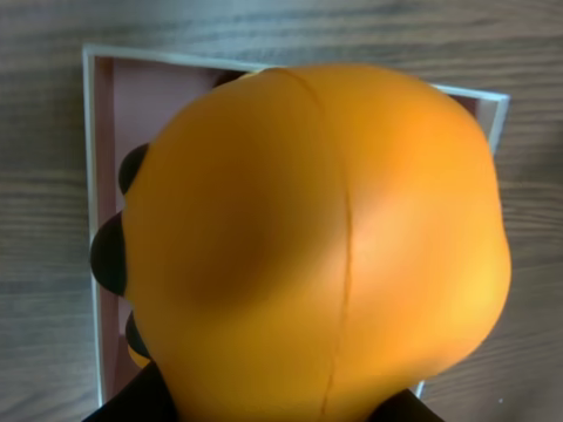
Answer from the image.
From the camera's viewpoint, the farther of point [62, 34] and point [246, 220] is point [62, 34].
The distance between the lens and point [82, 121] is 0.219 m.
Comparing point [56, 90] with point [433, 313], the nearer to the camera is point [433, 313].
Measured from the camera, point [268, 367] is 0.060 m away.
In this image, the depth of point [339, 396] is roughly 0.061 m.
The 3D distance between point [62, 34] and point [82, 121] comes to 0.047 m.
